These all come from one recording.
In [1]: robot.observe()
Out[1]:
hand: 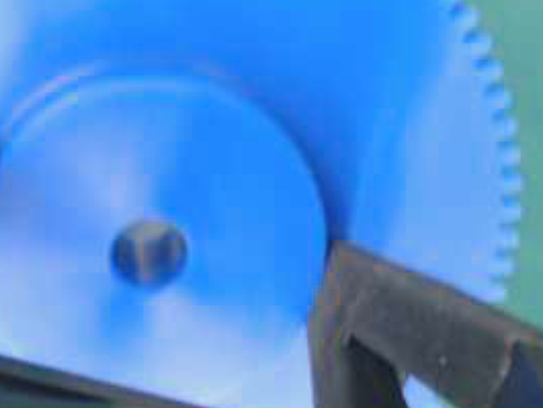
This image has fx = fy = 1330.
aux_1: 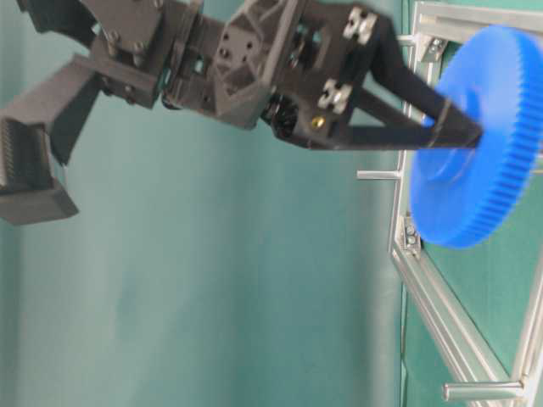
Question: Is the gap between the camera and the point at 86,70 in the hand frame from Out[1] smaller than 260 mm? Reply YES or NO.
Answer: YES.

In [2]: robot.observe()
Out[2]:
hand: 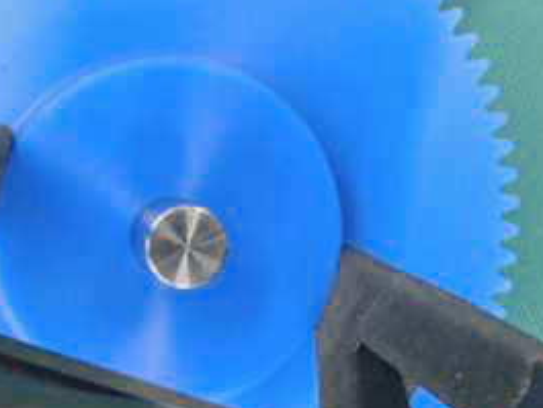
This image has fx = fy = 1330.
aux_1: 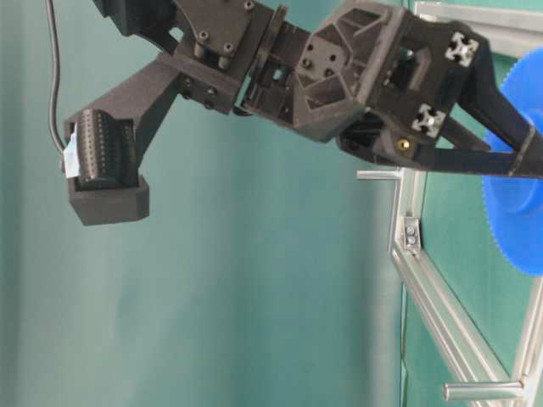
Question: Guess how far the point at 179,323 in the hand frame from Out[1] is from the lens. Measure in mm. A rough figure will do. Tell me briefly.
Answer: It's 177 mm away.

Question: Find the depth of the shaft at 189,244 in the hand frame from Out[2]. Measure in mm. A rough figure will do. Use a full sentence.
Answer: The shaft at 189,244 in the hand frame from Out[2] sits about 177 mm away.

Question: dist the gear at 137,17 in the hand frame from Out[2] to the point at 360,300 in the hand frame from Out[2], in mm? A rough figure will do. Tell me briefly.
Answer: roughly 47 mm

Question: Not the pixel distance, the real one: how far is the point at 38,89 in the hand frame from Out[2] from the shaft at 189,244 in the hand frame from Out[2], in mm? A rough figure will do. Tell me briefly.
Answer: 28 mm

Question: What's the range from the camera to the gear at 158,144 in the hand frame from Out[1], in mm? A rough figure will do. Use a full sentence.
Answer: The camera is 172 mm from the gear at 158,144 in the hand frame from Out[1].

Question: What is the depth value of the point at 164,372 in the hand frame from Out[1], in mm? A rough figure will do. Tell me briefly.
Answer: Estimated at 177 mm.

